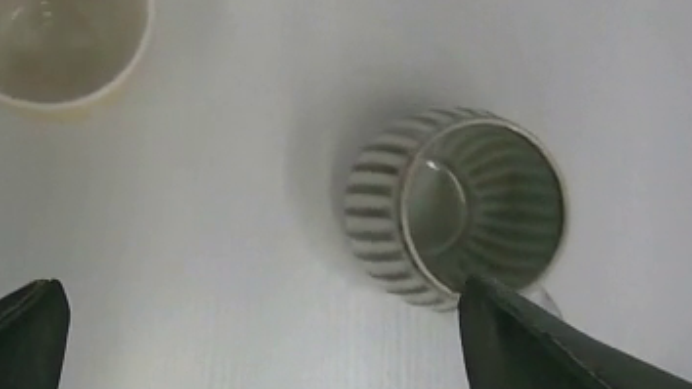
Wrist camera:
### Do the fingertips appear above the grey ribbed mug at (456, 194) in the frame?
No

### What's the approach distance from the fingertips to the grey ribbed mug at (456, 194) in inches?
7.7 inches

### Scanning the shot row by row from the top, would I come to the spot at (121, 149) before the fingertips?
Yes

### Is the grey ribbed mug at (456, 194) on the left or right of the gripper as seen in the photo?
Right

